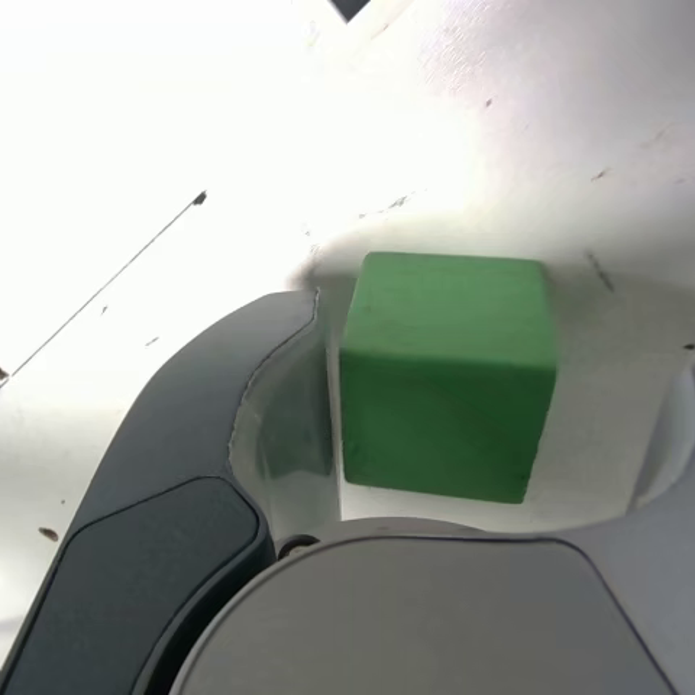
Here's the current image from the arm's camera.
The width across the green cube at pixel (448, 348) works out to 3.9 centimetres.
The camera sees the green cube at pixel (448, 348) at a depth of 10.5 centimetres.
